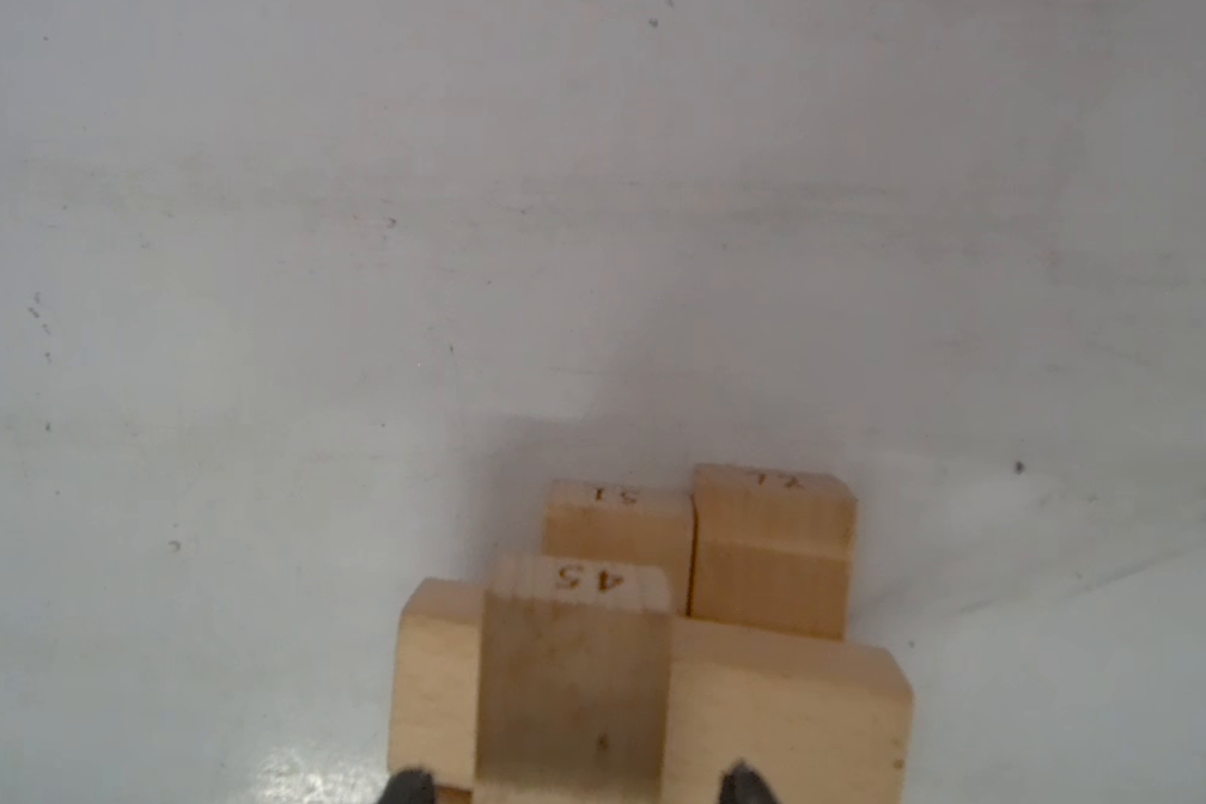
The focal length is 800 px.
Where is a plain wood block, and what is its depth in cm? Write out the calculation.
Location: (602, 522)
Edges: (543, 539), (691, 552)
Apparent span = √((691 - 543)² + (552 - 539)²) = 149 px
Actual span ≈ 2.4 cm
Distance = focal length × actual span / apparent span = 800 × 2.4 / 149 = 12.9 cm
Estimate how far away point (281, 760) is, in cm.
15.5
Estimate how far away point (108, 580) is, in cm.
15.4
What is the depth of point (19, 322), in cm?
15.1
